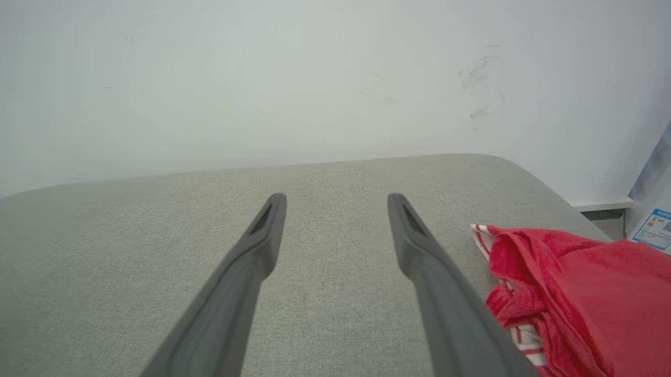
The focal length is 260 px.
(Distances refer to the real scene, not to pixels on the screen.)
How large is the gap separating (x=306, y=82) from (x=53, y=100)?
24.95 inches

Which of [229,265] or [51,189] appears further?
[51,189]

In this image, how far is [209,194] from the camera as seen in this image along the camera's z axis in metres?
0.408

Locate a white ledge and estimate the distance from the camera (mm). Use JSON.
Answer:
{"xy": [602, 204], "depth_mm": 707}

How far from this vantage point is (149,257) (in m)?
0.293

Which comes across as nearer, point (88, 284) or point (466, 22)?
point (88, 284)

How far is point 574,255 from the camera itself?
23.3cm

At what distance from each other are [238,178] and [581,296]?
18.10 inches

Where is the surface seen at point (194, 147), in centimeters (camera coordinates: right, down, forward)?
(-35.7, -9.5, 65.2)

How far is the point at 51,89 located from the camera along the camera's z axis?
584 mm

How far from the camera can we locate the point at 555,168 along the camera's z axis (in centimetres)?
66.4

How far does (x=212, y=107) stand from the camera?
60.0 centimetres

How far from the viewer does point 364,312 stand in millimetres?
222

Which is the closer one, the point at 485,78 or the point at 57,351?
the point at 57,351

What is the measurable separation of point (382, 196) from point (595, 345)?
24.8cm

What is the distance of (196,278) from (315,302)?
0.131 metres

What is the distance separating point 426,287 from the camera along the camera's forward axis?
71 mm

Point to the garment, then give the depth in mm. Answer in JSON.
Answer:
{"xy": [576, 292], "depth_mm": 189}

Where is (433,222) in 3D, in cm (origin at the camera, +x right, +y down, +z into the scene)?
(12.1, 4.7, 31.0)
